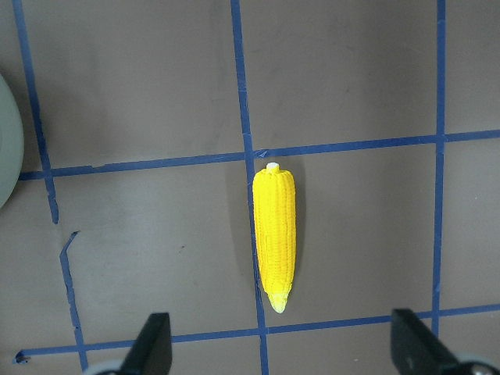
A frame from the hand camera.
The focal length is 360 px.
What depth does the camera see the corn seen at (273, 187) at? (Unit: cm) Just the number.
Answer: 40.2
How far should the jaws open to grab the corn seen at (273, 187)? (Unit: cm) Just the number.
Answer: 4.6
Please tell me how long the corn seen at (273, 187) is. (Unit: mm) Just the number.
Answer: 189
